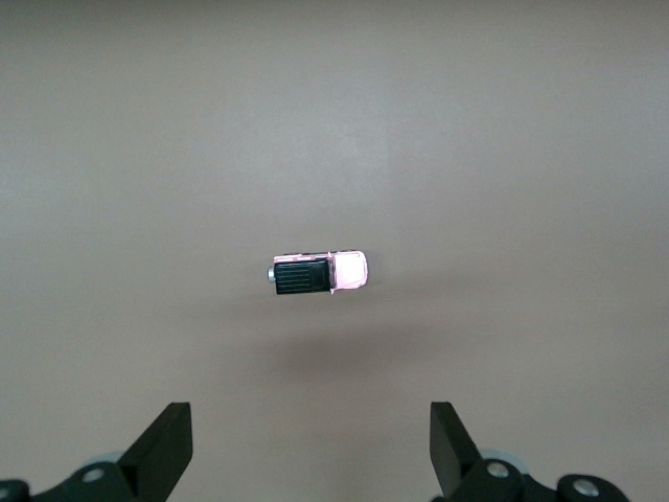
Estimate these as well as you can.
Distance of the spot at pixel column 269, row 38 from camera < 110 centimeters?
yep
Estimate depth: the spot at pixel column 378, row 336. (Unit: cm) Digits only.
58.5
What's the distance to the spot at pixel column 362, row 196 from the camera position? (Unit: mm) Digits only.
560
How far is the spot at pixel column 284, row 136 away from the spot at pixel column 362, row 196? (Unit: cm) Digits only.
13.2
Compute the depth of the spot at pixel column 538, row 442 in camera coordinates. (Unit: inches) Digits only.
23.8
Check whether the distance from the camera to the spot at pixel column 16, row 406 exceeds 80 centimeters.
nope
